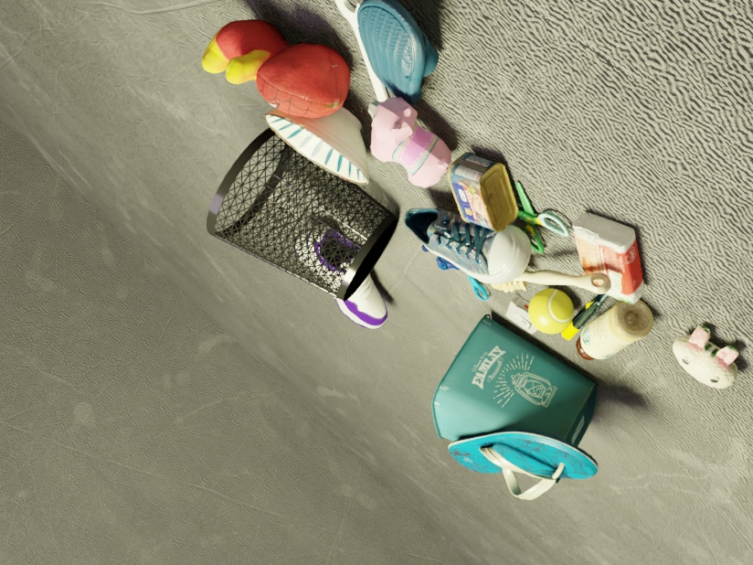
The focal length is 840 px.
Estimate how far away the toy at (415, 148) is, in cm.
108.0
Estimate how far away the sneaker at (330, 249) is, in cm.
160.8
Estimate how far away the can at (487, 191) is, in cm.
109.4
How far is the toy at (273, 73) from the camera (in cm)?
114.1
